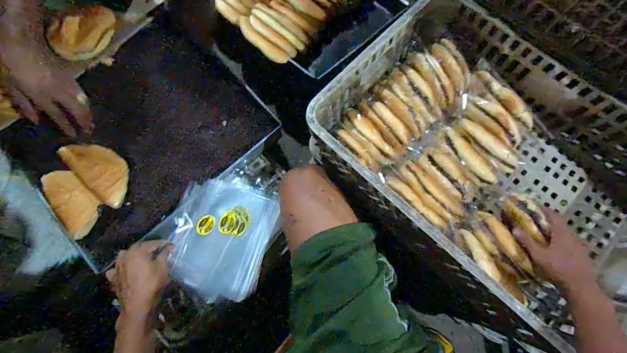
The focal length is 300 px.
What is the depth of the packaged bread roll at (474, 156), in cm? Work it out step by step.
Edges: (446, 132), (495, 183)
True size ≈ 14.1 cm
Size in the image = sqrt((495 - 446)^2 + (183 - 132)^2) = 71 px
Distance = focal length * true size / size in the image = 300 * 14.1 / 71 = 59.6 cm
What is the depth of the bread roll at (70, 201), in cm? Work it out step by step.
Edges: (45, 174), (86, 235)
True size ≈ 14.3 cm
Size in the image = sqrt((86 - 45)^2 + (235 - 174)^2) = 73 px
Distance = focal length * true size / size in the image = 300 * 14.3 / 73 = 58.8 cm
